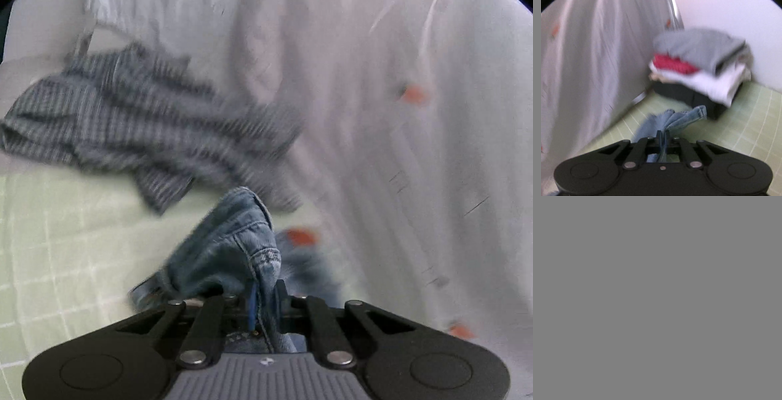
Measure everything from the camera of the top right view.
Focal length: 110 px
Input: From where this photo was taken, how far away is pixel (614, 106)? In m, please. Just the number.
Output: 0.404
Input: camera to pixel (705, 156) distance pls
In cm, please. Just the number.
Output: 6.7
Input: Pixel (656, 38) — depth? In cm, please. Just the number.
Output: 32.0
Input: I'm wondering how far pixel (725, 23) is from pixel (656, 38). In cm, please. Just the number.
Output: 25.4
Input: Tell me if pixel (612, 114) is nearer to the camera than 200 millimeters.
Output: no
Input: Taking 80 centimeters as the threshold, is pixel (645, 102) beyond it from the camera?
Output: no
